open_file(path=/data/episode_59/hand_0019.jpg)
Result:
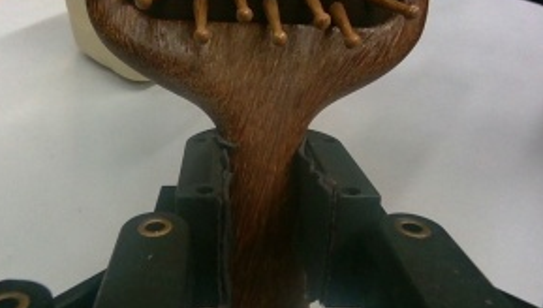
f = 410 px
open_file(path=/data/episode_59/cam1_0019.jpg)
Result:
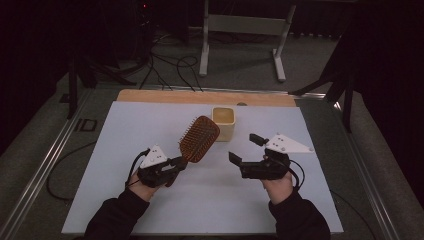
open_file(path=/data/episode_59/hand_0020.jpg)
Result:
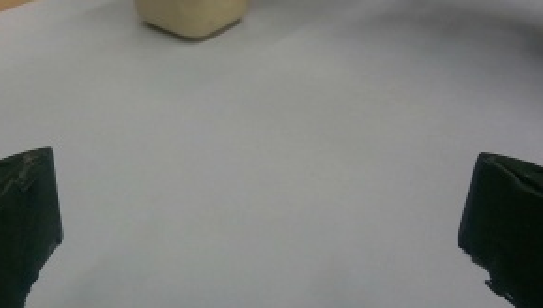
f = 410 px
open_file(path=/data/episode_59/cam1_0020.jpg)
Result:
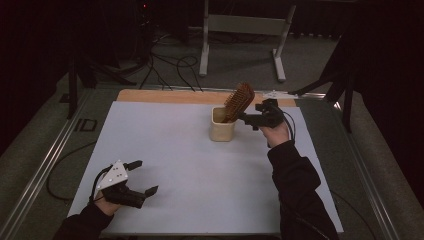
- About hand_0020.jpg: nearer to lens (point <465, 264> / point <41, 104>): Point <465, 264>
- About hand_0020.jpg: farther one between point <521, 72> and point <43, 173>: Point <521, 72>
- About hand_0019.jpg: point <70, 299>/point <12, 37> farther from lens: Point <12, 37>
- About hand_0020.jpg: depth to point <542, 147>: 272 millimeters
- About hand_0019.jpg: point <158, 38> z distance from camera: 86 millimeters
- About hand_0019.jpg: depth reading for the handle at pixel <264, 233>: 87 millimeters
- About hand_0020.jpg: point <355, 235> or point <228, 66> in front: Point <355, 235>
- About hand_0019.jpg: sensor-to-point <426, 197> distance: 247 millimeters
